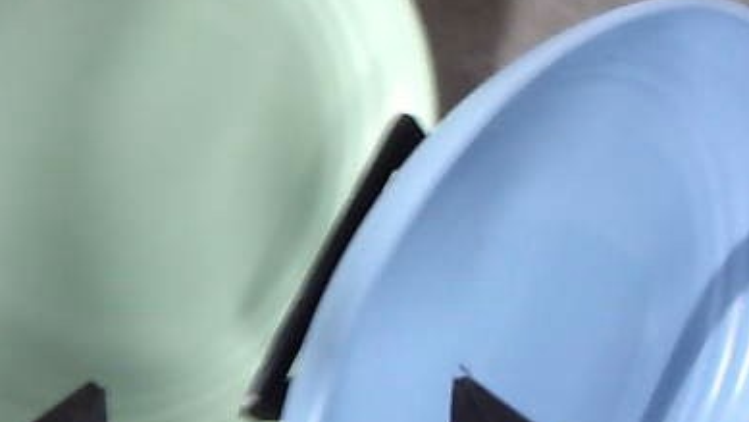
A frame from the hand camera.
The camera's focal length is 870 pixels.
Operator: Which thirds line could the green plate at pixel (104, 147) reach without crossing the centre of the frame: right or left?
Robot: left
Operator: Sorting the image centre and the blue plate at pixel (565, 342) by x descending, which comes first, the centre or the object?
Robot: the object
